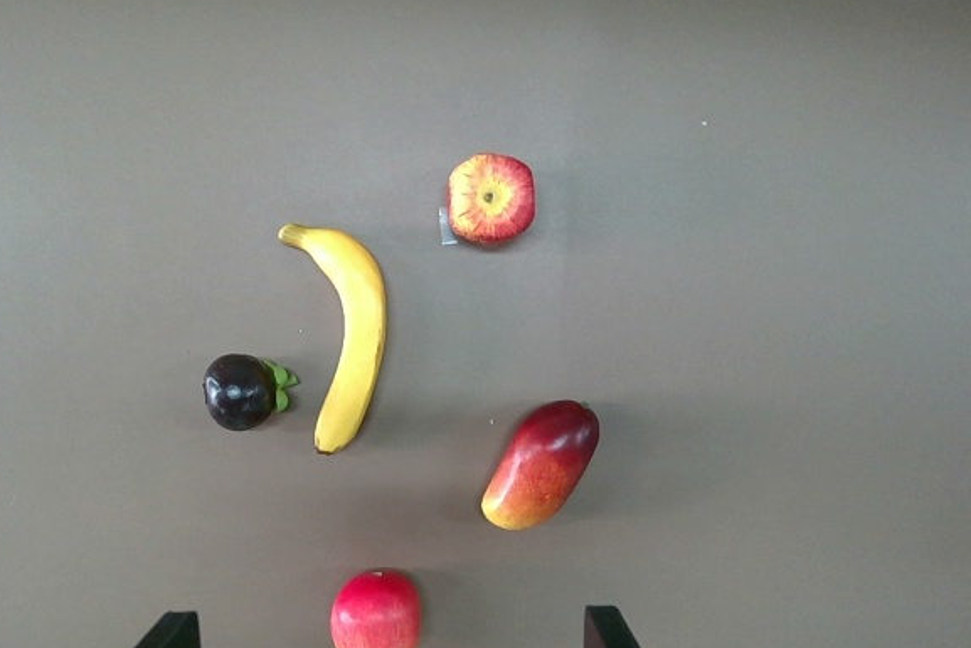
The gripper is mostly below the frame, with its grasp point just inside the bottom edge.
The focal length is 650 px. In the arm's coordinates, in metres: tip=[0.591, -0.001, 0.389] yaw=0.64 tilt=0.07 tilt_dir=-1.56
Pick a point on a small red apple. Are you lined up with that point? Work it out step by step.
Small red apple: at (490, 189)
Going straight down, the gripper lands at: (445, 382)
Error right in the image ~ 0.036 m
Error up in the image ~ 0.151 m
Image right, in the arm's axes = (cos(yaw), sin(yaw)) = (cos(0.64), sin(0.64)) = (0.802, 0.597)
Image up, in the arm's axes = (-sin(yaw), cos(yaw)) = (-0.597, 0.802)
Move = error right * image right + error up * image up = 0.036 * (0.802, 0.597) + 0.151 * (-0.597, 0.802) = (-0.061, 0.143) m
Goal = tip + move = (0.591, -0.001) + (-0.061, 0.143) = (0.530, 0.142) m
Distance to move = sqrt((-0.061)**2 + 0.143**2) = 0.155 m
Lined up (within 0.02 m)? 0.155 >= 0.02, so no
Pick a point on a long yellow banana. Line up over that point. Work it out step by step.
Long yellow banana: at (340, 256)
Going straight down, the gripper lands at: (445, 382)
Error right in the image ~ -0.081 m
Error up in the image ~ 0.105 m
Image right, in the arm's axes = (cos(yaw), sin(yaw)) = (cos(0.64), sin(0.64)) = (0.802, 0.597)
Image up, in the arm's axes = (-sin(yaw), cos(yaw)) = (-0.597, 0.802)
Move = error right * image right + error up * image up = -0.081 * (0.802, 0.597) + 0.105 * (-0.597, 0.802) = (-0.128, 0.036) m
Goal = tip + move = (0.591, -0.001) + (-0.128, 0.036) = (0.463, 0.035) m
Distance to move = sqrt((-0.128)**2 + 0.036**2) = 0.133 m
Lined up before moving (within 0.02 m)? 0.133 >= 0.02, so no
